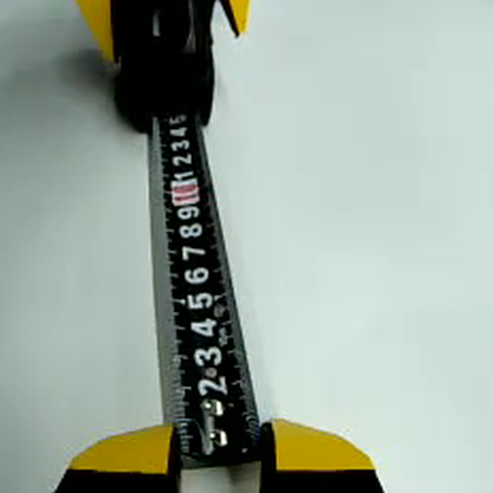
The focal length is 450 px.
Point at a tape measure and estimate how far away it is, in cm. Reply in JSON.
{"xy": [205, 372], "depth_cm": 12.9}
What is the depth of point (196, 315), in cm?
14.4
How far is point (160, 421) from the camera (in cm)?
13.1
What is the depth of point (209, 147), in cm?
21.8
